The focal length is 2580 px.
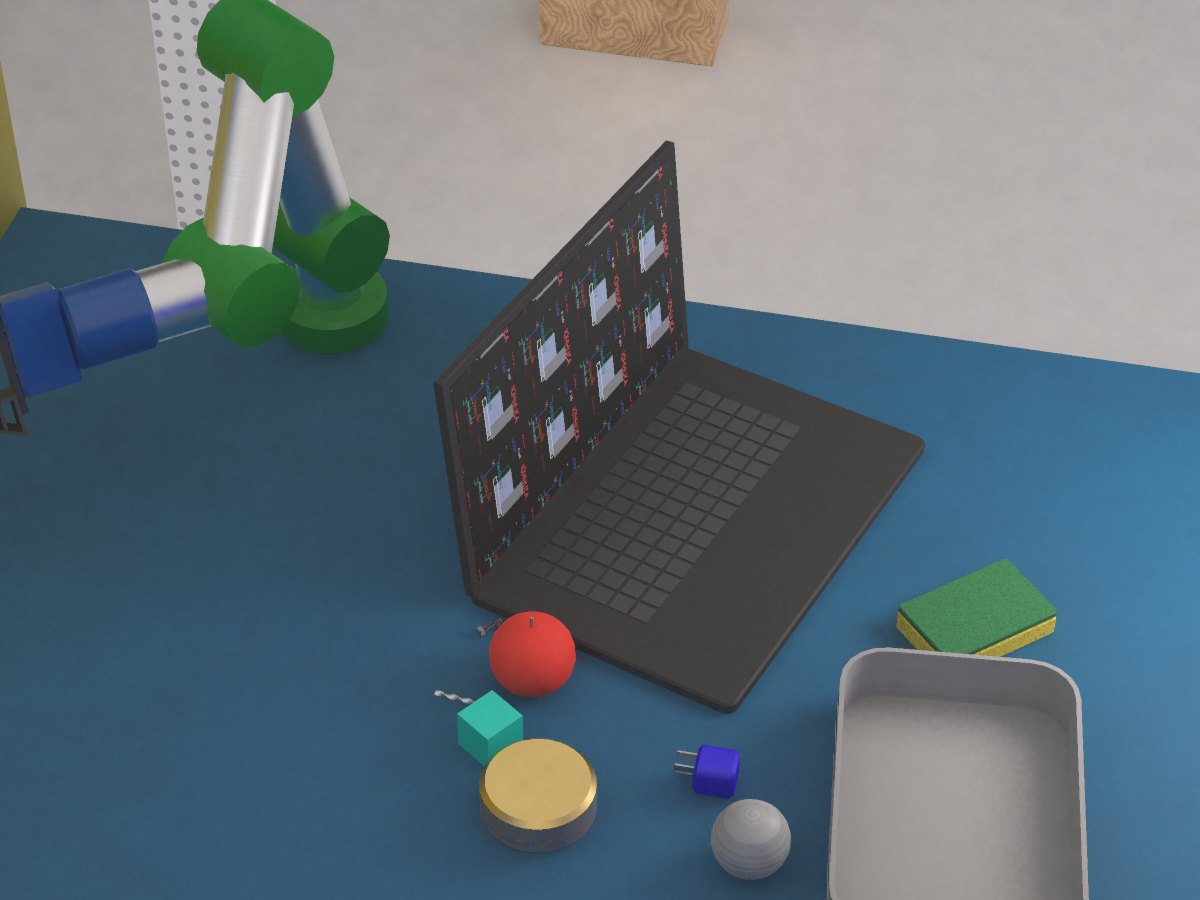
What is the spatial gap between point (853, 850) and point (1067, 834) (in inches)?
6.18

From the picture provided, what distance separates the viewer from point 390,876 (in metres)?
1.84

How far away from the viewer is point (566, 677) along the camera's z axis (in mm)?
1944

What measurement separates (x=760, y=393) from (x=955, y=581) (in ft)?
0.90

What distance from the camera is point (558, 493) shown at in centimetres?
210.6

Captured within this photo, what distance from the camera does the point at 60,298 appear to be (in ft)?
6.48

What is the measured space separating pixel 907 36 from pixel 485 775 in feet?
7.09

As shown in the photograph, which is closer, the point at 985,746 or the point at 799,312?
the point at 985,746

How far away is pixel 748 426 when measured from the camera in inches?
85.45

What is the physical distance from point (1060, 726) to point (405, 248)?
5.422 ft

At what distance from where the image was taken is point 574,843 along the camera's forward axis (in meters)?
1.86

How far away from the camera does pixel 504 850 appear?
185.6 cm

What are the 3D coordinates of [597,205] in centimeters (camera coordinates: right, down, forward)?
(-0.3, -33.0, 347.5)

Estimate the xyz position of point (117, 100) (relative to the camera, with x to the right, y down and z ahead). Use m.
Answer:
(-0.683, -0.495, 3.645)

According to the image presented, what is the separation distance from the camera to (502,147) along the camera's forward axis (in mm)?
3570

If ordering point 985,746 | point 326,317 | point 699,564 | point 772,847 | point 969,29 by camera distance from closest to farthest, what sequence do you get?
point 772,847
point 985,746
point 699,564
point 326,317
point 969,29
